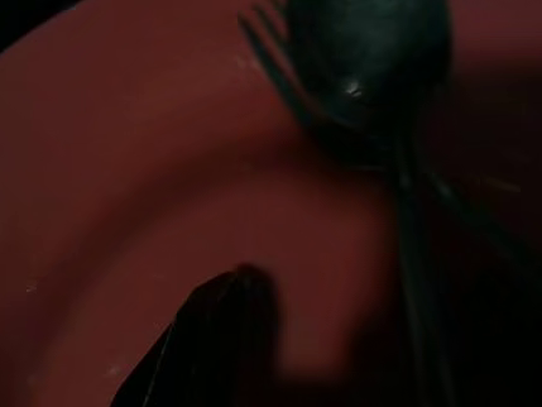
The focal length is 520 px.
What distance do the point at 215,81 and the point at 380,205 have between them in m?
0.048

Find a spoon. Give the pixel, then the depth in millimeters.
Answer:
(369,13), 112 millimeters

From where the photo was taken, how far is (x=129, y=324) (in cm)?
11.4

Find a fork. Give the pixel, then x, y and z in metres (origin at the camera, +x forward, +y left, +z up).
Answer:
(282, 48), at (0.116, -0.003, 0.034)

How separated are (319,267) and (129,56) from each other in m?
0.066

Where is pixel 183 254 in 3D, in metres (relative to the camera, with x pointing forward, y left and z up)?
(0.118, 0.020, -0.012)

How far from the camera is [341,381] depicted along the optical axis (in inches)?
3.92

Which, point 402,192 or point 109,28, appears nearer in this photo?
point 402,192

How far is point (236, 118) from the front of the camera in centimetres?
12.2

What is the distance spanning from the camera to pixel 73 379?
11.1cm

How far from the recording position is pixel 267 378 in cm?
10.3

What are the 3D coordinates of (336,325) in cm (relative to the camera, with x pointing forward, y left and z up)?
(10.4, -1.3, -2.5)

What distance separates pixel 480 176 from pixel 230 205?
0.056 meters

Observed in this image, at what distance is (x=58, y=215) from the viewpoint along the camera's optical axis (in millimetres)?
121

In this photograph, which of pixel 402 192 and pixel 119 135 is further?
pixel 119 135

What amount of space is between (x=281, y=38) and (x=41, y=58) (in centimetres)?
5.5

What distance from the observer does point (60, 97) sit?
4.88 inches

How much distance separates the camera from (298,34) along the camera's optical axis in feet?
0.378
